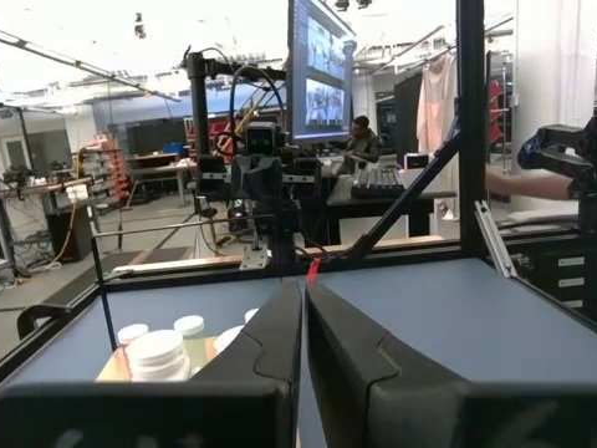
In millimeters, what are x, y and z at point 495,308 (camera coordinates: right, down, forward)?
(214, 92, 456)

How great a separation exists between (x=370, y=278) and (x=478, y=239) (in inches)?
9.07

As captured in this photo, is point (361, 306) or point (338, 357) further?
point (361, 306)

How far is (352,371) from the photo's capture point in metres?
0.065

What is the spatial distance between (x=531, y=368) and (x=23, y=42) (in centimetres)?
490.4

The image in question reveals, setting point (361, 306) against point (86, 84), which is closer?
point (361, 306)

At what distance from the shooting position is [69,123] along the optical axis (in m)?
4.301

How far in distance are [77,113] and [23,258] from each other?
1752 millimetres

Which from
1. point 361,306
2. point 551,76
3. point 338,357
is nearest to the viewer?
point 338,357

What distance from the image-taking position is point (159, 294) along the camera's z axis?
1.930ft

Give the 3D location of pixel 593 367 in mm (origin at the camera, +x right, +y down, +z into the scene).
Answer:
(243, 119, 350)

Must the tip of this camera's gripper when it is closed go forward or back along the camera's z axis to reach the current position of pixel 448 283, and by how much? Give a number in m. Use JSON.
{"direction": "forward", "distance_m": 0.411}

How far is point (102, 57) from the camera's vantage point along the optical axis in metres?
4.062

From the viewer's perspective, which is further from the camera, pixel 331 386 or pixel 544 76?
pixel 544 76

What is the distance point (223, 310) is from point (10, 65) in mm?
4812

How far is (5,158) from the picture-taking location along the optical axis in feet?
12.807

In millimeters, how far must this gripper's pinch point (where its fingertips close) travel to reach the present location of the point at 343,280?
460

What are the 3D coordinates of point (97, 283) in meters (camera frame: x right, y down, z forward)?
(-0.335, 0.098, 0.644)

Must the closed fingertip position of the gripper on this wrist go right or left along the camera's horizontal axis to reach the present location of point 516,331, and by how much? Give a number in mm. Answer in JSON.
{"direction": "right", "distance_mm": 211}

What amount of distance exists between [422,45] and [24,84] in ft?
13.499

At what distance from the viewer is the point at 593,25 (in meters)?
2.654

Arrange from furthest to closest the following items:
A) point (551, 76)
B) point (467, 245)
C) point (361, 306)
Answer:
point (551, 76)
point (467, 245)
point (361, 306)

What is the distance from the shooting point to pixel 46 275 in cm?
299.8

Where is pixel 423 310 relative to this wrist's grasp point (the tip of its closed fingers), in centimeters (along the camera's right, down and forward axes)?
(13.9, 7.7, 35.6)

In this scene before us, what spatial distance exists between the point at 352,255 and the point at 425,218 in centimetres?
24.1

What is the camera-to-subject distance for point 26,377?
0.424 m

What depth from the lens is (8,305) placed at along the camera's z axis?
8.375 ft
